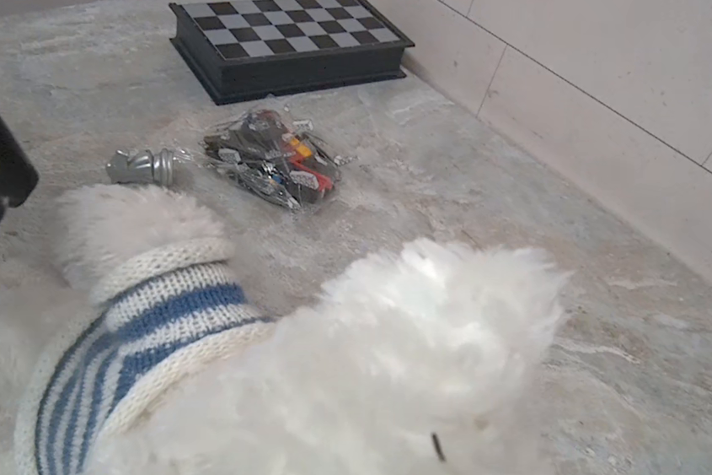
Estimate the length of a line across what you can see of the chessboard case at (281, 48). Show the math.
Real span ~ 25.7 cm
Edge pixels: (181, 54), (412, 42)
Apparent span = sqrt((412 - 181)**2 + (54 - 42)**2) = 231 px
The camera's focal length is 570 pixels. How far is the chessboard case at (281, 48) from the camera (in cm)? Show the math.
Distance = focal length * real span / apparent span = 570 * 25.7 / 231 = 63.4 cm
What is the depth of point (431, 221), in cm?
52.3
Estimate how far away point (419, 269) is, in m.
0.125
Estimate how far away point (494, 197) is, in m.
0.566
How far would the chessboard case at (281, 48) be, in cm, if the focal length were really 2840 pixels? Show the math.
Distance = focal length * real span / apparent span = 2840 * 25.7 / 231 = 316.0 cm
